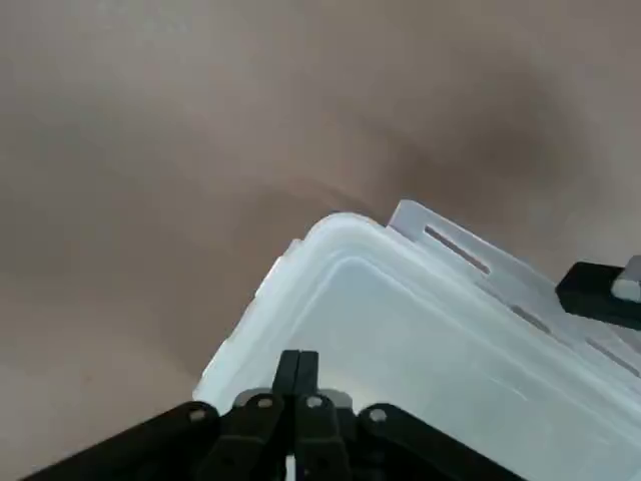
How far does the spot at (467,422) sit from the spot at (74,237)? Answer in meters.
0.308 m
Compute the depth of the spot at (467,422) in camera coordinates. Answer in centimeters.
25.1 cm
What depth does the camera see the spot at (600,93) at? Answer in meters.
0.268 m
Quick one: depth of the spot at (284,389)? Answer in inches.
4.8 in
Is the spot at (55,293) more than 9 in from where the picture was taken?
Yep
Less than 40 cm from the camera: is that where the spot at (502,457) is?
Yep
